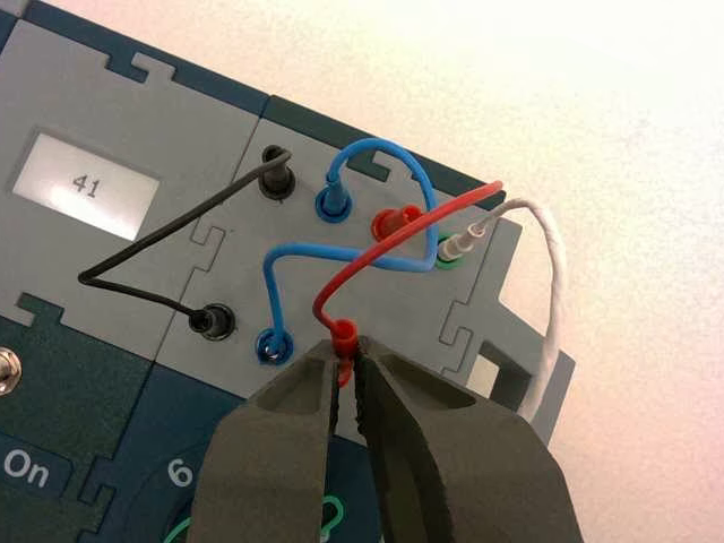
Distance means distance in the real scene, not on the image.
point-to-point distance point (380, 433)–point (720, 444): 0.282 metres
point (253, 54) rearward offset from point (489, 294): 0.090 metres
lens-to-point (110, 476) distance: 0.166 metres
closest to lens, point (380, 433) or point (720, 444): Point (380, 433)
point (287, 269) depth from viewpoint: 0.181 metres
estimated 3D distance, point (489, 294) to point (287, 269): 0.078 metres
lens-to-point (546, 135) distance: 0.302 metres
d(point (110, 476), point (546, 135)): 0.290 metres
